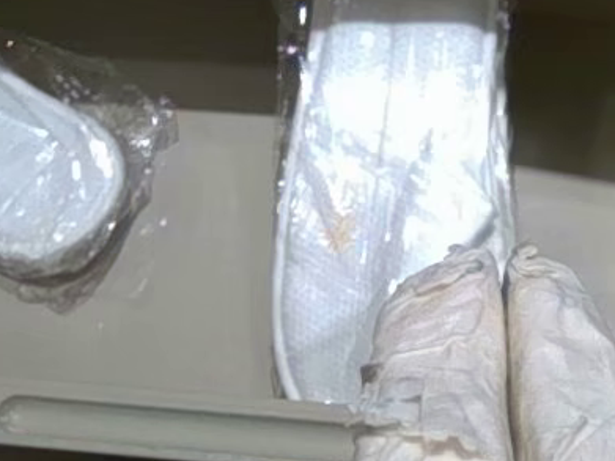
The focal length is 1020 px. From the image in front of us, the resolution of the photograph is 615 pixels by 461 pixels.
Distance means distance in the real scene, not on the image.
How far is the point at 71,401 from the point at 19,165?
0.258 metres

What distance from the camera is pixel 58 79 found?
534 millimetres

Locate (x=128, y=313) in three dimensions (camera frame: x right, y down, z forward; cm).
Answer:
(-8.5, 4.1, 49.9)

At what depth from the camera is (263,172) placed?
0.519m

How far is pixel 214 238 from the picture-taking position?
509mm

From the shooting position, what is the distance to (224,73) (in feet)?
1.782

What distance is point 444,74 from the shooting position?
43.7 centimetres

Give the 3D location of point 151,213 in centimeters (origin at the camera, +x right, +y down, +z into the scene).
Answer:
(-7.6, -0.7, 51.8)

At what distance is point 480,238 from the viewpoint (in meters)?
0.410

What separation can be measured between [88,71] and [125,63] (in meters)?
0.020

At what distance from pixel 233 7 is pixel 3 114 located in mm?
132

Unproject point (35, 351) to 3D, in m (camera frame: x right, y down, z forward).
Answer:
(-0.129, 0.059, 0.498)

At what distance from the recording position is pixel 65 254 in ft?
1.595

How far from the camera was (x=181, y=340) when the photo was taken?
49.1 cm

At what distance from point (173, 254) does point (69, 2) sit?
155 mm

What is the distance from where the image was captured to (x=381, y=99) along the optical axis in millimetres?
442
